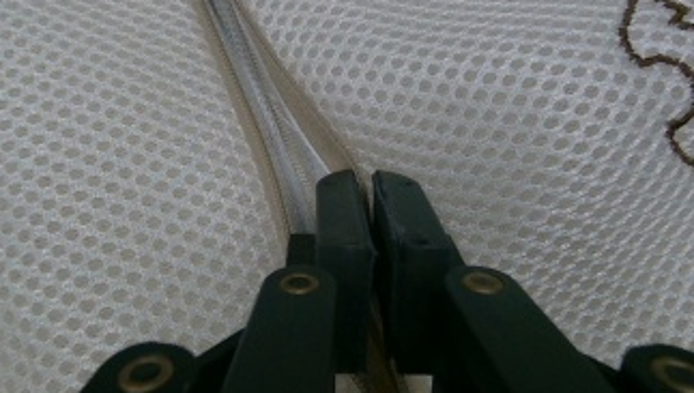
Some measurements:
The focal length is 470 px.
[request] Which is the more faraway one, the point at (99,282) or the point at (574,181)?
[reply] Probably the point at (574,181).
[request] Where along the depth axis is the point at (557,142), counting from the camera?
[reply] Estimated at 4.3 in.
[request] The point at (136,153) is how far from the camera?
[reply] 3.6 in.
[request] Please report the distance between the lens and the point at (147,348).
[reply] About 2.3 in.
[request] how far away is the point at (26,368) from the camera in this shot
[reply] That's 3.3 in.
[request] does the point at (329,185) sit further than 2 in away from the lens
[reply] Yep.
